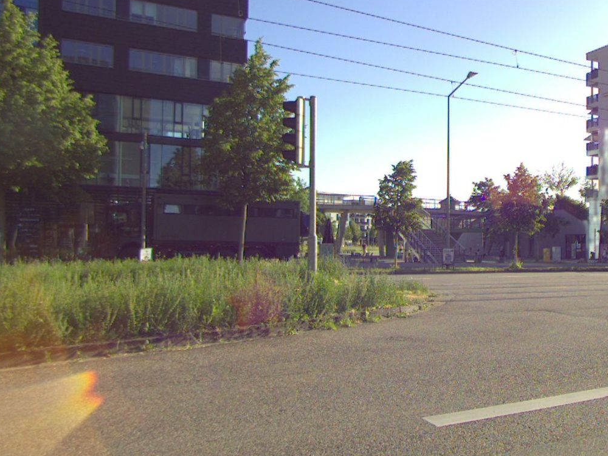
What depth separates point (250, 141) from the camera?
29093mm

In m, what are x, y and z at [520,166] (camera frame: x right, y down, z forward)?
(13.56, -3.74, 36.02)

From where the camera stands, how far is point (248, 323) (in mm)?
8699

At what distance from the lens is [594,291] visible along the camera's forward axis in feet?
44.4

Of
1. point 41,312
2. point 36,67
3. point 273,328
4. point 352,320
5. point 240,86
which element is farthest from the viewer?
point 240,86

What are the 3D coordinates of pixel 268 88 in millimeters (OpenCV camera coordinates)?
(-1653, -6700, 30733)

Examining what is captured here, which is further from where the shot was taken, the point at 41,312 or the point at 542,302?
the point at 542,302

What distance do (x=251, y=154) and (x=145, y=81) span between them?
16.6 meters

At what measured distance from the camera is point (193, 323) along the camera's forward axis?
329 inches

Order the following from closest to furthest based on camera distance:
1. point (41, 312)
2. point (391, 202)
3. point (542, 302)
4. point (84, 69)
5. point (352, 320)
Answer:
point (41, 312) < point (352, 320) < point (542, 302) < point (391, 202) < point (84, 69)

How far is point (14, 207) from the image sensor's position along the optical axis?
4739 cm

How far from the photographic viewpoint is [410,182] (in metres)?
32.8

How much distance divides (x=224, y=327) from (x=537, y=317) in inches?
204

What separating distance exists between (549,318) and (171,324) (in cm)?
599

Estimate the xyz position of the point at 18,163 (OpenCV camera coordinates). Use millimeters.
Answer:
(-11870, -2639, 28208)

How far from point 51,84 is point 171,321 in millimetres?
22409

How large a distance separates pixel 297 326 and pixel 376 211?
25.7 meters

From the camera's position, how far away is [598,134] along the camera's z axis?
67960 mm

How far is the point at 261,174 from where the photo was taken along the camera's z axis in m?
30.0

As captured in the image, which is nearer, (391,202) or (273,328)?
(273,328)

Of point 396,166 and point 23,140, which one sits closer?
point 23,140

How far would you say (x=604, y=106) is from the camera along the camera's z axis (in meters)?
67.3

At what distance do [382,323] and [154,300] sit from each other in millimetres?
3308
